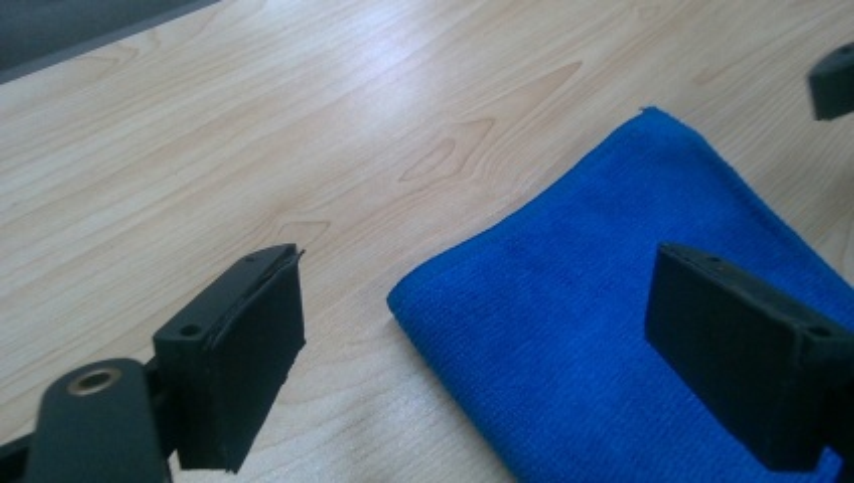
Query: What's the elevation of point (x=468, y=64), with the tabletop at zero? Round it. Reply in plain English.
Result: Point (x=468, y=64) is 0 in above the tabletop.
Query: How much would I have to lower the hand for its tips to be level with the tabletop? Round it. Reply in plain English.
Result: The tool tip's height over the tabletop is 2 in.
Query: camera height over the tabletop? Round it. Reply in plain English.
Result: The lens's height over the tabletop is 6 in.
